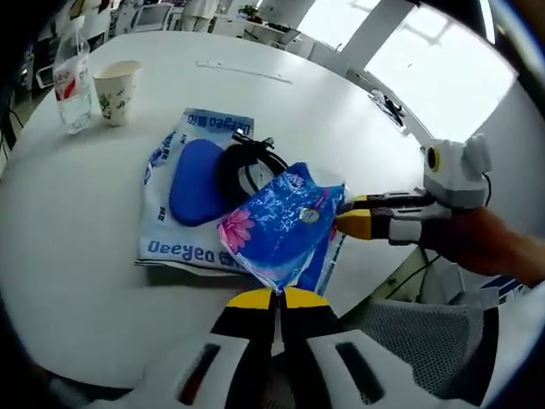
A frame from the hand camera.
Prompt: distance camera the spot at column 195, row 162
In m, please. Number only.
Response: 0.194

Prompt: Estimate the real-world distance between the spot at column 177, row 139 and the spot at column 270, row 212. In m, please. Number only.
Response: 0.151

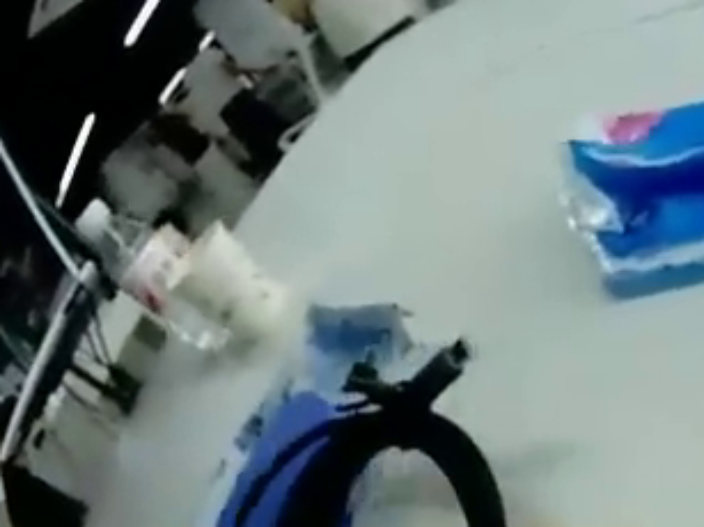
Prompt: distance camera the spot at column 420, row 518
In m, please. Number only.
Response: 0.157

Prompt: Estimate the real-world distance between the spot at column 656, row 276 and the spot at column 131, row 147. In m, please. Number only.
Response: 5.013

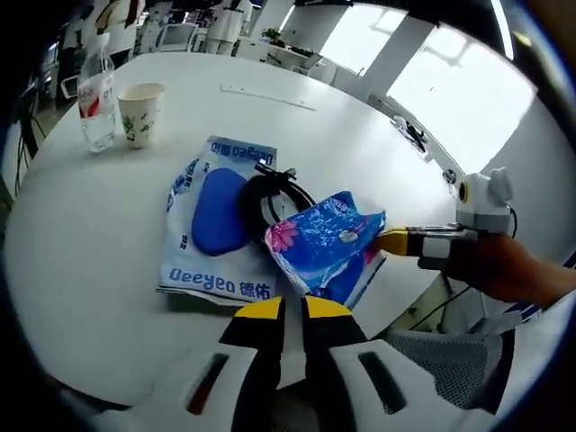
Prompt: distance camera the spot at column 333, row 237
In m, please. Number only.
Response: 0.175

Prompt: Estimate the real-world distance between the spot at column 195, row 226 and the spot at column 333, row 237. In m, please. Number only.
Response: 0.133

